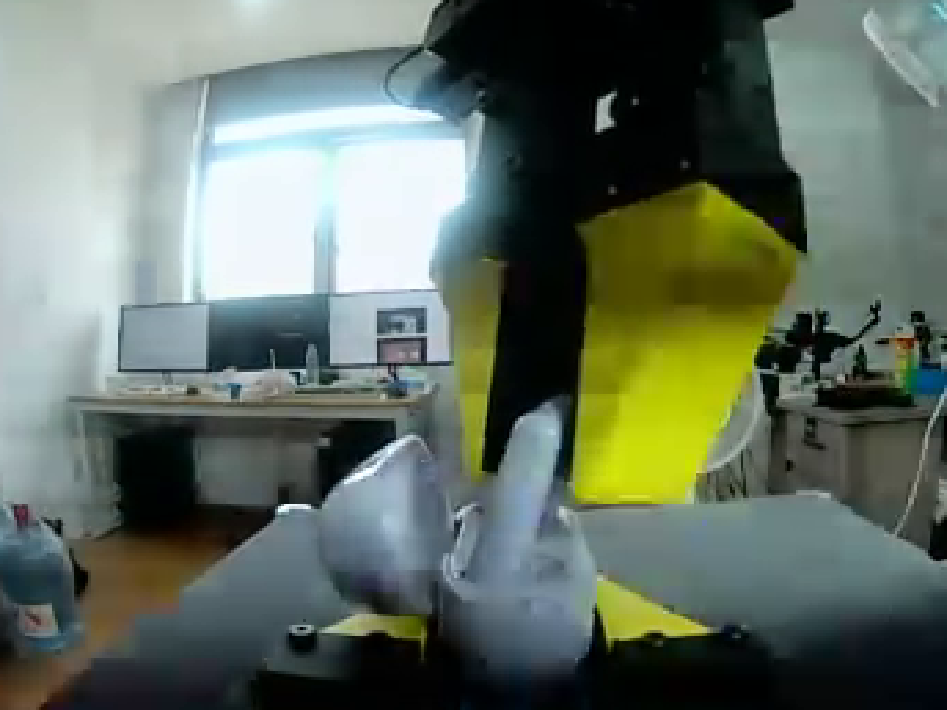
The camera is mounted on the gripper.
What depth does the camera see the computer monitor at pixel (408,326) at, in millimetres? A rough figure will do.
2561
